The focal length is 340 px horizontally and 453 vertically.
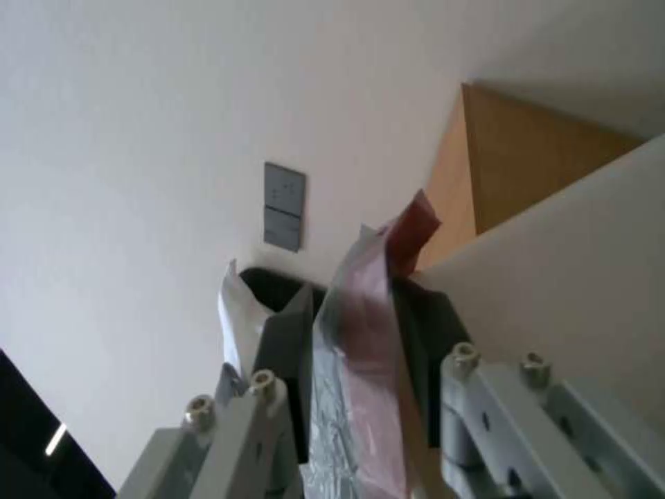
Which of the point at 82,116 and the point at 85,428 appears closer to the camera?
the point at 82,116

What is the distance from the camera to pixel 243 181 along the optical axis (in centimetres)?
74.6

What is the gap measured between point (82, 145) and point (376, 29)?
725 millimetres

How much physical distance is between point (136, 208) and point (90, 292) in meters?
0.485

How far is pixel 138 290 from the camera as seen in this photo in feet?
3.566

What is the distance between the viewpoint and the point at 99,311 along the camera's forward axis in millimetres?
1224

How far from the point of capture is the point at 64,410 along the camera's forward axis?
78.82 inches

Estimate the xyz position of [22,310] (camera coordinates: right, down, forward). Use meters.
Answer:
(-1.288, 0.185, 1.382)

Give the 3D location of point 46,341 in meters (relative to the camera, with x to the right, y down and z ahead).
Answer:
(-1.284, 0.303, 1.490)

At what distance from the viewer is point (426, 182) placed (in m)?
0.644

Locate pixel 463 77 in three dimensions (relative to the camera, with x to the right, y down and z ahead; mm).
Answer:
(206, -206, 527)

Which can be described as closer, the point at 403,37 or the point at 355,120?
the point at 403,37

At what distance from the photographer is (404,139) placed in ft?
1.992

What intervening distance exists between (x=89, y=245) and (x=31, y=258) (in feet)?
1.028

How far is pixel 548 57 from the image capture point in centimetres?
48.6

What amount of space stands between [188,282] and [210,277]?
3.60 inches

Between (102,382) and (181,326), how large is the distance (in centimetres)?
80.2

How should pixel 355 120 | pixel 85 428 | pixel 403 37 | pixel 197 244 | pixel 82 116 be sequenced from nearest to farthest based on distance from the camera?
pixel 403 37 < pixel 355 120 < pixel 82 116 < pixel 197 244 < pixel 85 428

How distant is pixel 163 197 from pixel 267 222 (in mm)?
273

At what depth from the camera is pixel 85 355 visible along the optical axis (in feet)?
4.856

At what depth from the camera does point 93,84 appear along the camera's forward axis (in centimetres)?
69.7

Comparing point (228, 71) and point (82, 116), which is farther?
point (82, 116)

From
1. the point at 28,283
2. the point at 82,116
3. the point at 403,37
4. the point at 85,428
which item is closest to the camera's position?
the point at 403,37
